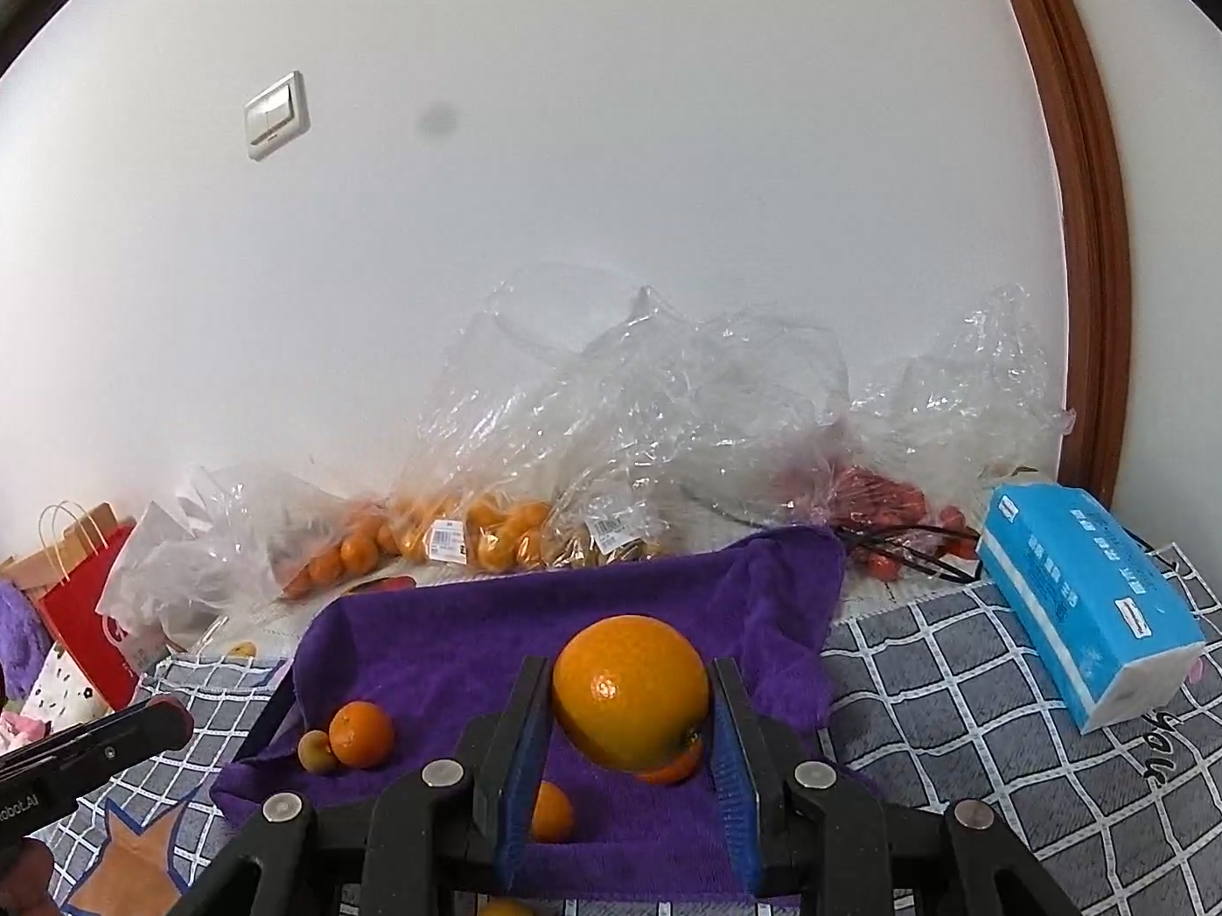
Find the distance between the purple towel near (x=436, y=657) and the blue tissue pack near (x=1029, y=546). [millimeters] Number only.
393
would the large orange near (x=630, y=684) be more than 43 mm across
no
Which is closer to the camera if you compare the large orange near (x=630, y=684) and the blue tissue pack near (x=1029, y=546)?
large orange
